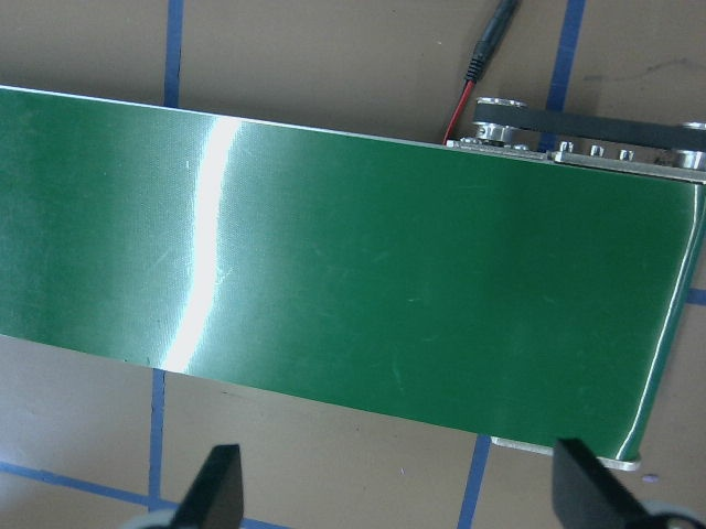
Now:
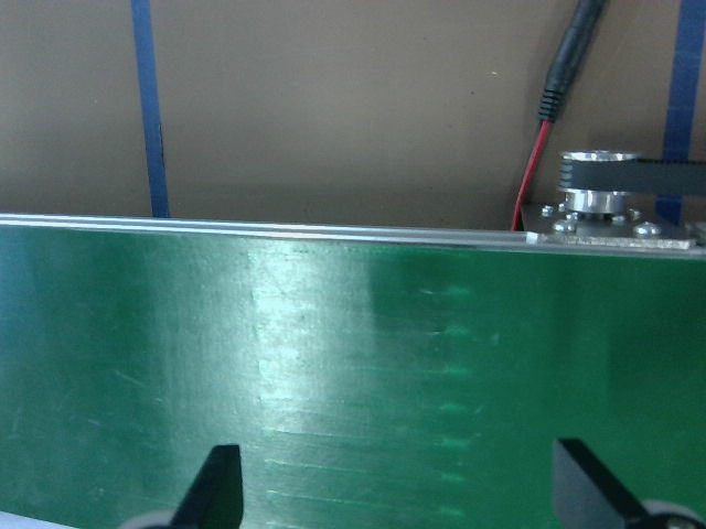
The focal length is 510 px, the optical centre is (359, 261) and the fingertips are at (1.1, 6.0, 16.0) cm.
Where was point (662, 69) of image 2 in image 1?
[550, 57]
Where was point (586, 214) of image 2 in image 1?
[488, 141]
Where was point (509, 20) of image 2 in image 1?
[453, 7]
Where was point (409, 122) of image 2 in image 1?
[376, 71]
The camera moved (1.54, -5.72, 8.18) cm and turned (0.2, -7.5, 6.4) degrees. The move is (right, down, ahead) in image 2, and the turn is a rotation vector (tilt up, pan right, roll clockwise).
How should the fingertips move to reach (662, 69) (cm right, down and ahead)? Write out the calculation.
Match in image 1: (550, 57)
Lens distortion: small
Corrected for the turn = (550, 57) rotated by (-0.2, 7.5, -6.4) degrees = (604, 22)
Disparity in x = 604 − 662 = -58 px
Pixels from centre = 604 − 359 = 245 px
Depth = (focal length × move right − pixels from centre × move ahead) / disparity = (510 × 1.54 − 245 × 8.18) / (-58) = (785.4 − 2004.1) / (-58) = -1218.7 / (-58) = 21.0 cm
Right of the camera = (x − centre x) × depth / focal length = (662 − 359) × 21.0 / 510 = 12.5 cm
Down from the camera = (y − centre y) × depth / focal length = (69 − 261) × 21.0 / 510 = -7.9 cm
Offset = (right, down, depth) − fingertips = (12.5, -7.9, 21.0) − (1.1, 6.0, 16.0) = (11.4, -13.9, 5.0) cm
If I closed now, would that point be between the fingertips? no
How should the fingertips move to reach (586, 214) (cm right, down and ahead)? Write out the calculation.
Match in image 1: (488, 141)
Lens distortion: small
Corrected for the turn = (488, 141) rotated by (-0.2, 7.5, -6.4) degrees = (547, 120)
Disparity in y = 120 − 214 = -94 px
Pixels from centre = 120 − 261 = -141 px
Depth = (focal length × move down − pixels from centre × move ahead) / disparity = (510 × (-5.72) − (-141) × 8.18) / (-94) = (-2917.2 − (-1153.38)) / (-94) = -1763.82 / (-94) = 18.8 cm
Right of the camera = (x − centre x) × depth / focal length = (586 − 359) × 18.8 / 510 = 8.4 cm
Down from the camera = (y − centre y) × depth / focal length = (214 − 261) × 18.8 / 510 = -1.7 cm
Offset = (right, down, depth) − fingertips = (8.4, -1.7, 18.8) − (1.1, 6.0, 16.0) = (7.3, -7.7, 2.8) cm
If I closed now, would that point be between the fingertips? no
